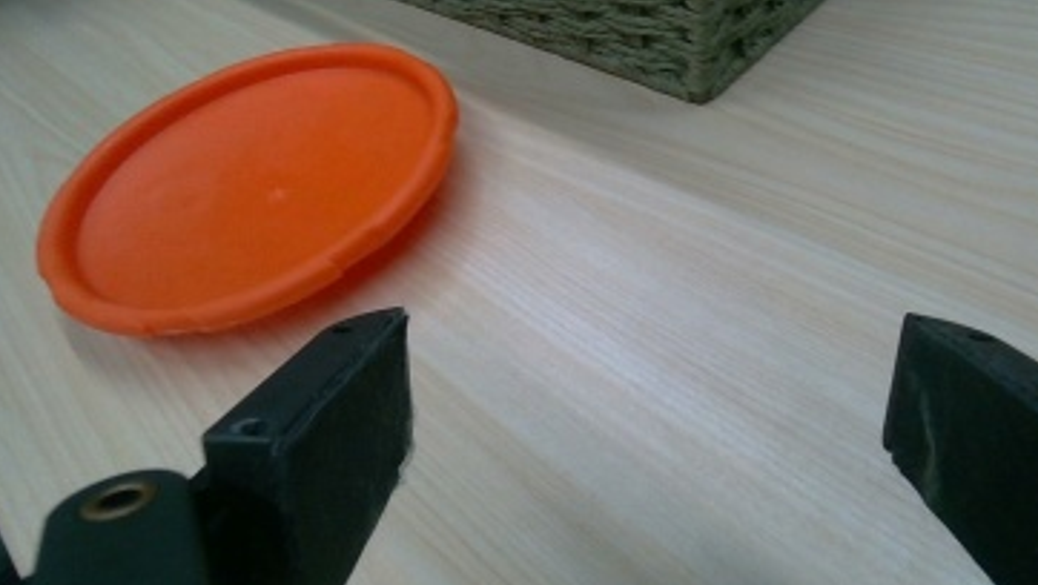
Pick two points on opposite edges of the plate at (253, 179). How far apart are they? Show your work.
Real size ≈ 14.5 cm
Opposite edges: (52, 291), (452, 91)
Size in pixels = √((452 − 52)² + (291 − 91)²) = 447 px
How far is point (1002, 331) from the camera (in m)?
0.164
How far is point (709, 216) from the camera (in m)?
0.204
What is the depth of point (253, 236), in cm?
22.0
